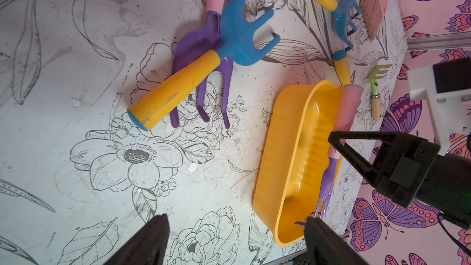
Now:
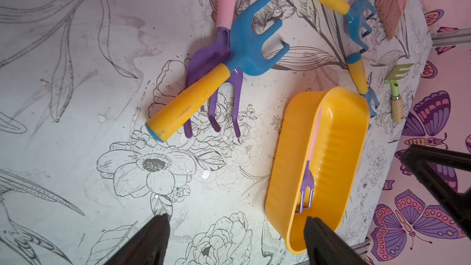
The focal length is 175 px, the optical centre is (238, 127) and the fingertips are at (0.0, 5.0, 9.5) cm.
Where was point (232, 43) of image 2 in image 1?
[222, 30]
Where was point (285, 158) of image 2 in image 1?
[274, 151]
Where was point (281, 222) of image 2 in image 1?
[269, 216]
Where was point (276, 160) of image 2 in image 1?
[265, 154]
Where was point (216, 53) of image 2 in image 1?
[206, 39]
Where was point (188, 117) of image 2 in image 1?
[175, 105]
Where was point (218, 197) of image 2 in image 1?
[205, 191]
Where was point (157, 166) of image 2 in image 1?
[140, 158]
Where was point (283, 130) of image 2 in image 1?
[272, 123]
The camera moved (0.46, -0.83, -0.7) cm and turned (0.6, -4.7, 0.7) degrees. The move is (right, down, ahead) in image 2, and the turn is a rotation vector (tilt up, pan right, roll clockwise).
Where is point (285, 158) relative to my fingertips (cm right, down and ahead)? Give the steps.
Same point in image 1: (274, 151)
Lens distortion: small
Without the rotation = (274, 151) rotated by (-0.6, 4.7, -0.7) degrees = (290, 153)
Parallax in x = 290 - 285 = 5 px, too small to triangulate
Depth ≈ 26.6 cm
Right of the camera ≈ 7.2 cm
Down from the camera ≈ 4.4 cm
From the fingertips = (right, down, depth) - fingertips = (7.2, 4.4, 26.6) - (0.0, 5.0, 9.5) = (7.2, -0.6, 17.1) cm
If I closed now, would that point be between the fingertips? no
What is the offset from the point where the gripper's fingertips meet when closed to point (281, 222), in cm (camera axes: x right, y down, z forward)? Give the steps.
Same point in image 1: (269, 216)
Lens distortion: small
Without the rotation = (269, 216) rotated by (-0.6, 4.7, -0.7) degrees = (285, 220)
Parallax in x = 285 - 281 = 4 px, too small to triangulate
Depth ≈ 26.1 cm
Right of the camera ≈ 6.4 cm
Down from the camera ≈ 13.3 cm
From the fingertips = (right, down, depth) - fingertips = (6.4, 13.3, 26.1) - (0.0, 5.0, 9.5) = (6.4, 8.3, 16.6) cm
If I closed now, would that point be between the fingertips? no
